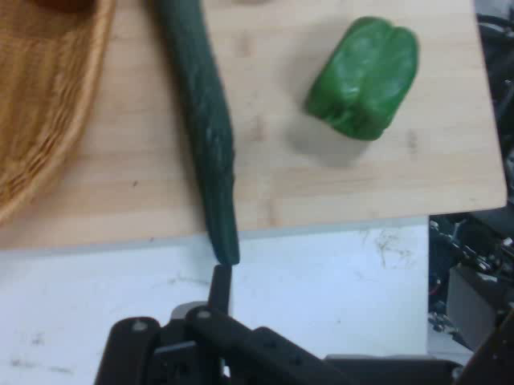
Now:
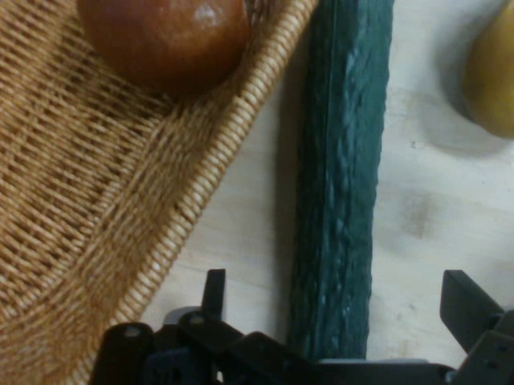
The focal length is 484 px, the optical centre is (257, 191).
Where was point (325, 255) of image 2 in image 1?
[188, 68]
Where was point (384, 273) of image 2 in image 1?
[234, 81]
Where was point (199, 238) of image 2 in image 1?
[121, 94]
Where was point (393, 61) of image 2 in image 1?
out of view
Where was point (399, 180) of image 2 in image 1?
[227, 28]
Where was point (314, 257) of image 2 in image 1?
[183, 72]
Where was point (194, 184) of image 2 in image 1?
[95, 28]
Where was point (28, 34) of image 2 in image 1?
out of view
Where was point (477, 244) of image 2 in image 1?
[281, 50]
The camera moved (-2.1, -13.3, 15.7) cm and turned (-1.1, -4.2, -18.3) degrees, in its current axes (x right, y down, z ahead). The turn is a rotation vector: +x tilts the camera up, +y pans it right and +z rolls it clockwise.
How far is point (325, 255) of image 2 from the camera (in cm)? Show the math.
Match in image 1: (188, 68)
Lens distortion: small
Without the rotation = (188, 68) rotated by (1.1, 4.2, 18.3) degrees = (266, 49)
Shift in y = 49 − 255 = -206 px
Pixels from centre = 49 − 191 = -142 px
Depth = (focal length × move down − pixels from centre × move ahead) / shift = (484 × (-13.3) − (-142) × 15.7) / (-206) = (-6437.2 − (-2229.4)) / (-206) = -4207.8 / (-206) = 20.4 cm
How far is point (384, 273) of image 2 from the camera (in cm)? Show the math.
Match in image 1: (234, 81)
Lens distortion: small
Without the rotation = (234, 81) rotated by (1.1, 4.2, 18.3) degrees = (306, 75)
Shift in y = 75 − 273 = -198 px
Pixels from centre = 75 − 191 = -116 px
Depth = (focal length × move down − pixels from centre × move ahead) / shift = (484 × (-13.3) − (-116) × 15.7) / (-198) = (-6437.2 − (-1821.2)) / (-198) = -4616 / (-198) = 23.3 cm
